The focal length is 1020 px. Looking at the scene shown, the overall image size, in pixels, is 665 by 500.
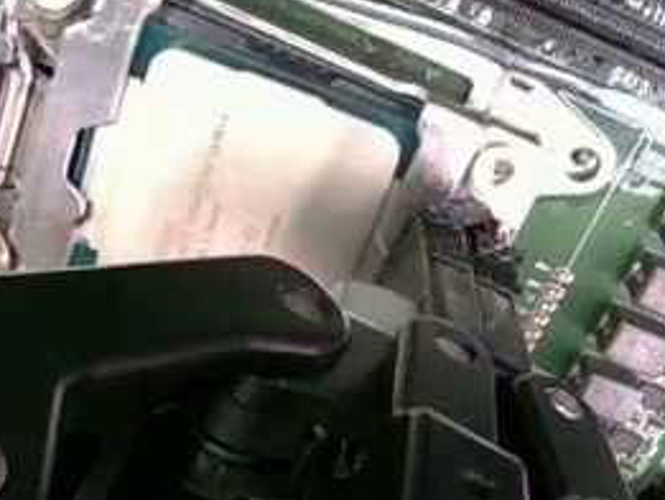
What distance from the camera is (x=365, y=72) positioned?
0.151 m

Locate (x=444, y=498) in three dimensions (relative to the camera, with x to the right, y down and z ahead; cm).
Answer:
(1.0, 2.1, 8.5)

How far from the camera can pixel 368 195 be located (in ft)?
0.506

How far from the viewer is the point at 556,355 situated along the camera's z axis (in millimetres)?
170

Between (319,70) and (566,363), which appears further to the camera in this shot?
(566,363)

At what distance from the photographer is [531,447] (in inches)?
4.42

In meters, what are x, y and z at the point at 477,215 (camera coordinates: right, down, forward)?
(0.022, -0.005, 0.157)

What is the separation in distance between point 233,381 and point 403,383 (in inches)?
0.71

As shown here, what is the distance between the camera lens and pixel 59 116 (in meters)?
0.154

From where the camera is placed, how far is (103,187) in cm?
15.7

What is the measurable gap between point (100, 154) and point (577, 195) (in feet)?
0.239

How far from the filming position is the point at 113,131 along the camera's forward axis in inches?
6.04

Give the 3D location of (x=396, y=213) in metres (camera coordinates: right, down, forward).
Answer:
(0.010, -0.005, 0.156)

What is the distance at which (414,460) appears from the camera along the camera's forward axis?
0.292ft

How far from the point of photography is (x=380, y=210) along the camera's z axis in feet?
0.511

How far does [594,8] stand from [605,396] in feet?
0.203

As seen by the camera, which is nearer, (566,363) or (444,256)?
(444,256)

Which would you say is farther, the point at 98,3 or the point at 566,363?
the point at 566,363

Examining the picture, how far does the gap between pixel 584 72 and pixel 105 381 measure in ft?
0.301

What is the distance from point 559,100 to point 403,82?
23 millimetres
